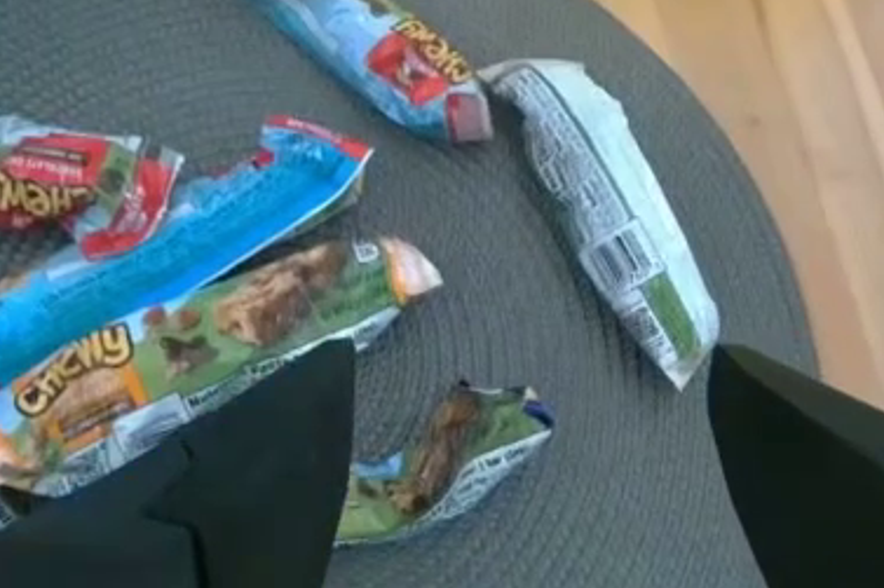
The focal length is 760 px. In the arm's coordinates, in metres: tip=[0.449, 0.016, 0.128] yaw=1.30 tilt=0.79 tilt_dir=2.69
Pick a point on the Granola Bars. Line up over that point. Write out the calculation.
Granola Bars: at (170, 350)
Spot straight below the gripper: (430, 488)
Error right in the image ~ -0.072 m
Error up in the image ~ 0.034 m
Image right, in the arm's axes = (cos(yaw), sin(yaw)) = (cos(1.30), sin(1.30)) = (0.267, 0.964)
Image up, in the arm's axes = (-sin(yaw), cos(yaw)) = (-0.964, 0.267)
Move = error right * image right + error up * image up = -0.072 * (0.267, 0.964) + 0.034 * (-0.964, 0.267) = (-0.052, -0.060) m
New position = tip + move = (0.449, 0.016) + (-0.052, -0.060) = (0.397, -0.044) m
Length of the move = sqrt((-0.052)**2 + (-0.060)**2) = 0.079 m
Lined up already (within 0.02 m)? 0.079 >= 0.02, so no
